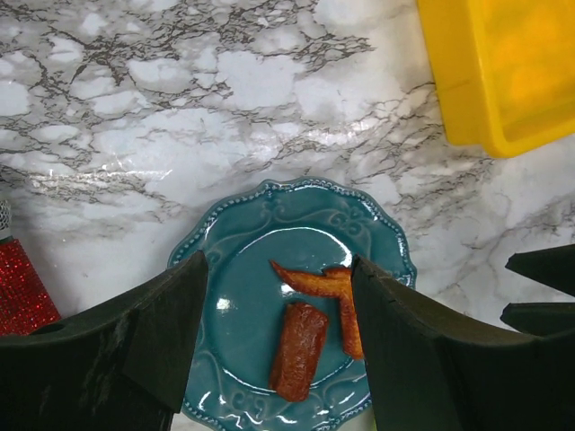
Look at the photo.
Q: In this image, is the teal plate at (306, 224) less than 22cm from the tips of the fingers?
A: yes
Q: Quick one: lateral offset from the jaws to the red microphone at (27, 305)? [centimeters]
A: From here, 14cm left.
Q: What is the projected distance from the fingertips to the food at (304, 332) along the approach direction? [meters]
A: 0.02m forward.
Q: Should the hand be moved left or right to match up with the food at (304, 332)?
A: Should be right.
